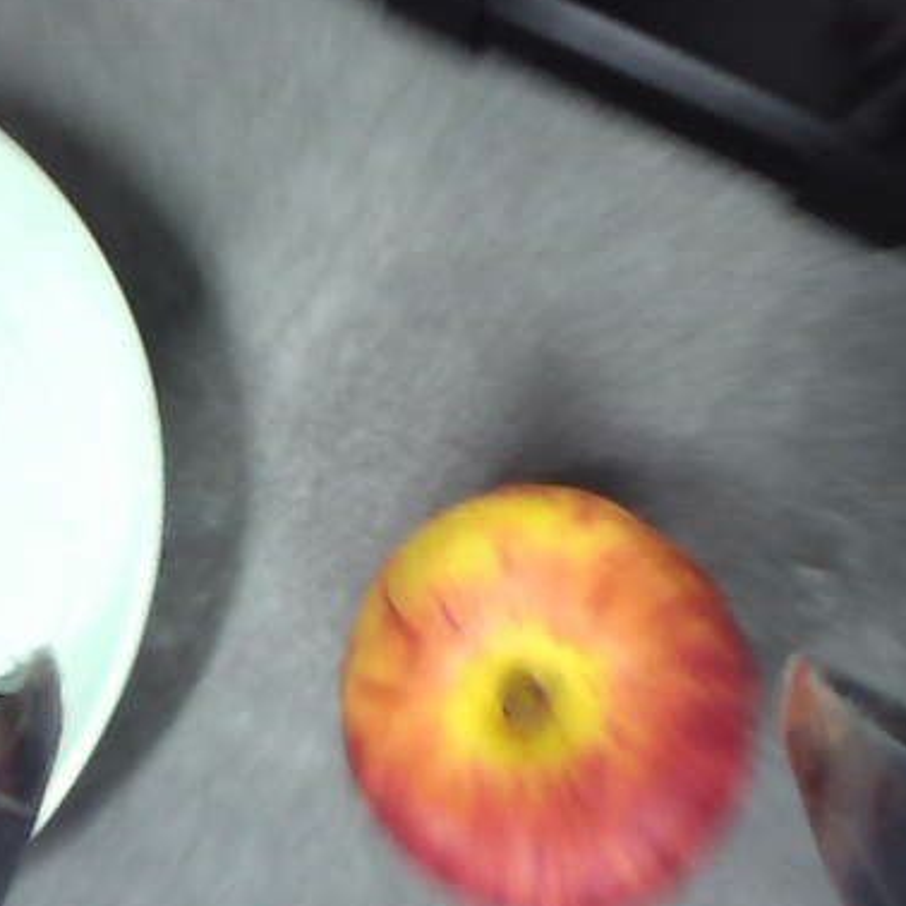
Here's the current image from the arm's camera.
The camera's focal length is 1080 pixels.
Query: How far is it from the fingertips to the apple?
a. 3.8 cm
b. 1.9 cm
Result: a
